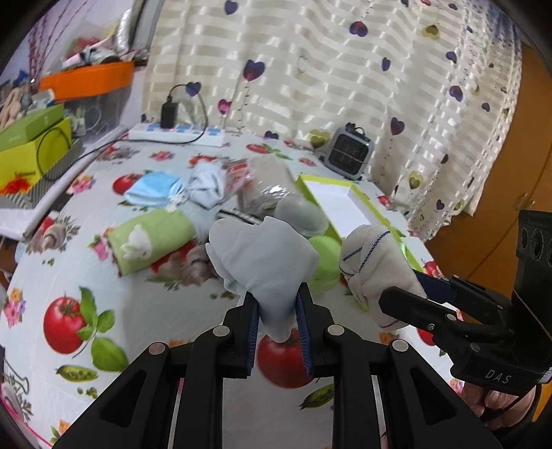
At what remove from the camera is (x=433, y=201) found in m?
0.818

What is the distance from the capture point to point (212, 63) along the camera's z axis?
0.415 m

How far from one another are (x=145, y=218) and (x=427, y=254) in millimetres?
550

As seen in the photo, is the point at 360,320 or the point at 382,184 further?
the point at 382,184

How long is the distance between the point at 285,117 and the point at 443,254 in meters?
1.002

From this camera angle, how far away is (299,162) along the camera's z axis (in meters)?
0.558

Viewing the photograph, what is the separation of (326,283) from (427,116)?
2.166ft

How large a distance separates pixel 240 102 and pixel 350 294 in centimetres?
56.1

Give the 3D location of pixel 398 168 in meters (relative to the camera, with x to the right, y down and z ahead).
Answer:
(0.428, -0.229, 0.624)

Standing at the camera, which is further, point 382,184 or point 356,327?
point 382,184

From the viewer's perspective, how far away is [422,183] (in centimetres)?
70.7

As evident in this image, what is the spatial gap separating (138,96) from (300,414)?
793 millimetres

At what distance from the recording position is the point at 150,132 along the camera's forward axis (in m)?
0.412

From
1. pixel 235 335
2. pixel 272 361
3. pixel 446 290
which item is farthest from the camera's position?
pixel 272 361

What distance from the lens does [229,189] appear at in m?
0.302

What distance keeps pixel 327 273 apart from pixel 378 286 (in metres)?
0.087

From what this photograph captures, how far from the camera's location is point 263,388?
158 millimetres

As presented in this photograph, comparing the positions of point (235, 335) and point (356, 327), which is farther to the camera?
point (356, 327)

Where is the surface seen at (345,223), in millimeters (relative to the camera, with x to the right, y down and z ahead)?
(132, -22, 390)

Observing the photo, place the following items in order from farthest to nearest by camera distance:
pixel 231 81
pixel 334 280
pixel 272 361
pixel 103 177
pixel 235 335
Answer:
pixel 231 81
pixel 103 177
pixel 334 280
pixel 272 361
pixel 235 335

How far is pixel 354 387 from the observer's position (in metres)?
0.049

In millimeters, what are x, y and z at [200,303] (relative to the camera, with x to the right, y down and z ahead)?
(-77, 71, 203)

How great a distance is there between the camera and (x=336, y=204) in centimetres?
43.1
